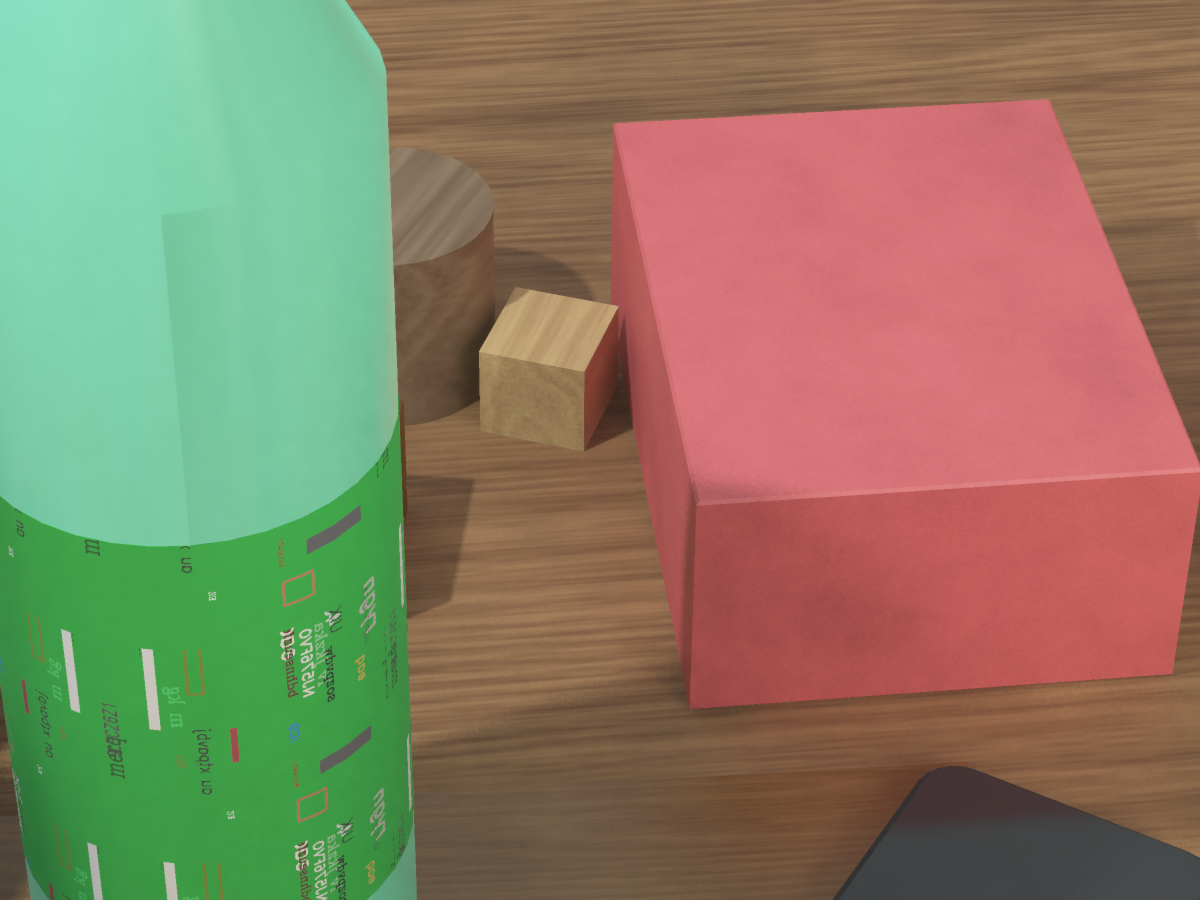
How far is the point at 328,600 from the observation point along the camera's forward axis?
66.9 centimetres

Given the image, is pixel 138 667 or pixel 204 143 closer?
pixel 204 143

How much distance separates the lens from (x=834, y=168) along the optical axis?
912 mm

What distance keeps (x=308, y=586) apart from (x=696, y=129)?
301 mm

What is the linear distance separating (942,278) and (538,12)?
28.0 centimetres

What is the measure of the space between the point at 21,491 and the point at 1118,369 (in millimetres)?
311

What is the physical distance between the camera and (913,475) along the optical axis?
2.643 ft

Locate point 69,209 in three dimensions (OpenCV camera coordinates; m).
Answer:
(-0.095, -0.043, 0.597)

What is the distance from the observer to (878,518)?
31.74 inches

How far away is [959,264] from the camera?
0.876 metres

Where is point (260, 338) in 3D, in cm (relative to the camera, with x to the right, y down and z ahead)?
(-6.3, -2.1, 62.0)

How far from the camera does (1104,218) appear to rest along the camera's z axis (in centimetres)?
101.4

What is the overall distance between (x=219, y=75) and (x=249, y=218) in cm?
2.7

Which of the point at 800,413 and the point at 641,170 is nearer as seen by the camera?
the point at 800,413

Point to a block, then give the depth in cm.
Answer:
[548,368], 90.7 cm

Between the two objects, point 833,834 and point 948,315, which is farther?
point 948,315

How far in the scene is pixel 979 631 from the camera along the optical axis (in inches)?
32.79

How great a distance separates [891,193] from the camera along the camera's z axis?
90.2 cm
